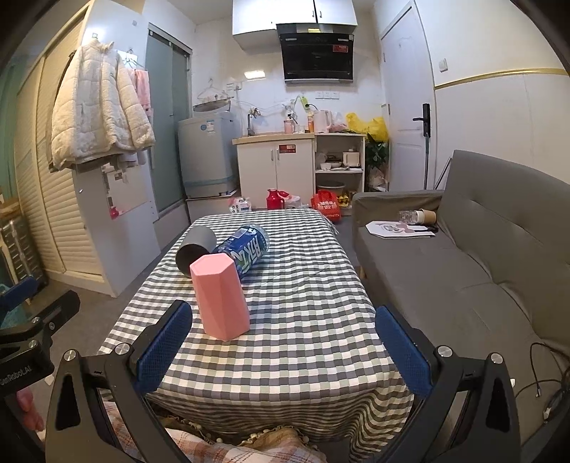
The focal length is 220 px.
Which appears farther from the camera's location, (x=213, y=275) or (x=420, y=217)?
(x=420, y=217)

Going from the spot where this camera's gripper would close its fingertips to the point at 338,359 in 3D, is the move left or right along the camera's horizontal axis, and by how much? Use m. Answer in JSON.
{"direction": "right", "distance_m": 0.060}

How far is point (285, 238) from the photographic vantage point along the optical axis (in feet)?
1.686

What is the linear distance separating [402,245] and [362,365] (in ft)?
2.646

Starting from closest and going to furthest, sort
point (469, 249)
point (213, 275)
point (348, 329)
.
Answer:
point (213, 275) < point (348, 329) < point (469, 249)

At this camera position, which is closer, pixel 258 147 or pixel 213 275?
pixel 213 275

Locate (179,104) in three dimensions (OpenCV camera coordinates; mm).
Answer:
(-1126, -1445, 1817)

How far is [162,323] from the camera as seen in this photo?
0.079 metres

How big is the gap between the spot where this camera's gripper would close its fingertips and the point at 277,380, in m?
0.131

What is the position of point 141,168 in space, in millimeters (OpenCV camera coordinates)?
(-1094, -540, 1355)

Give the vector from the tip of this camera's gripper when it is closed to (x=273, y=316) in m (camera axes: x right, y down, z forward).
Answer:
(-0.017, 0.069, 0.160)

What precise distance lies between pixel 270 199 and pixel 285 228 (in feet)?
3.974

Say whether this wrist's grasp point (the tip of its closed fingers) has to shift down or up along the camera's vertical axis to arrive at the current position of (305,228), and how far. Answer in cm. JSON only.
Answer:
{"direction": "up", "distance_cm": 6.4}

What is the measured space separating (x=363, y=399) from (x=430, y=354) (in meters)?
0.191

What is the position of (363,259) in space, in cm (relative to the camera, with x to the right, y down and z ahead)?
(36.9, 9.0, 98.0)

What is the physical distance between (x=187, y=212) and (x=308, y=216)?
1857 millimetres

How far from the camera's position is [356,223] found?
113.6cm

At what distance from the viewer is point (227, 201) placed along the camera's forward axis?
2.039 meters

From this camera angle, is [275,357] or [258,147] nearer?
[275,357]

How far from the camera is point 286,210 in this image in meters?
0.704

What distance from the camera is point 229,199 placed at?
2009 millimetres

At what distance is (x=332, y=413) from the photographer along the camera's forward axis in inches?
7.70

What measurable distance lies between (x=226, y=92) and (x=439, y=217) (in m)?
2.390

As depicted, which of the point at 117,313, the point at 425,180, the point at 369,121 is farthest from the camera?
the point at 369,121

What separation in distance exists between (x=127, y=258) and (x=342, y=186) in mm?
1963

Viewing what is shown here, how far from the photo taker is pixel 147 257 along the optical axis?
1441mm

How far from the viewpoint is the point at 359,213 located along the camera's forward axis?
1.112 metres
